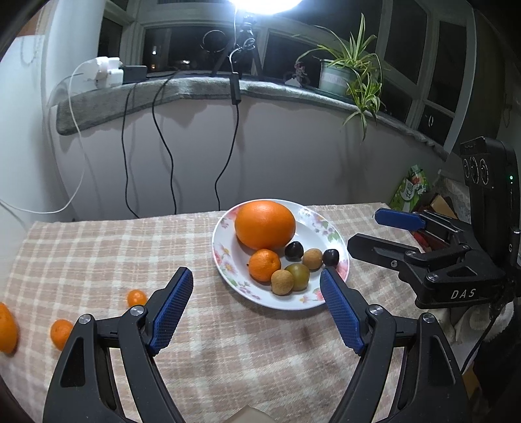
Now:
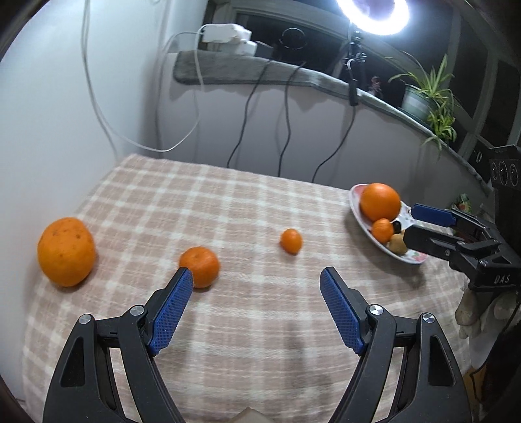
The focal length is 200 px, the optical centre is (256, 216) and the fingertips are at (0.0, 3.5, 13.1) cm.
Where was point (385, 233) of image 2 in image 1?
[264, 270]
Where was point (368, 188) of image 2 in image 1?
[240, 212]
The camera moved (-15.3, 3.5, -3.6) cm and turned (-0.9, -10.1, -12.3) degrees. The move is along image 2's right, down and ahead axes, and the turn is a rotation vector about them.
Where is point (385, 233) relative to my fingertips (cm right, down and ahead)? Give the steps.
Match in image 1: (264, 270)
Lens distortion: too large to triangulate
Depth ≈ 24.4 cm
Right of the camera ≈ 18.5 cm
Down from the camera ≈ 2.4 cm
From the fingertips = (right, down, depth) − fingertips = (18.5, 2.4, 24.4) − (0.0, 3.5, 13.1) = (18.5, -1.1, 11.3) cm
Between the fingers? no
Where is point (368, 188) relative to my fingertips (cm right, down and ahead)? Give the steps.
Match in image 1: (240, 212)
Lens distortion: too large to triangulate
Depth ≈ 28.0 cm
Right of the camera ≈ 17.8 cm
Down from the camera ≈ -4.4 cm
From the fingertips = (right, down, depth) − fingertips = (17.8, -4.4, 28.0) − (0.0, 3.5, 13.1) = (17.8, -7.9, 14.9) cm
Between the fingers? no
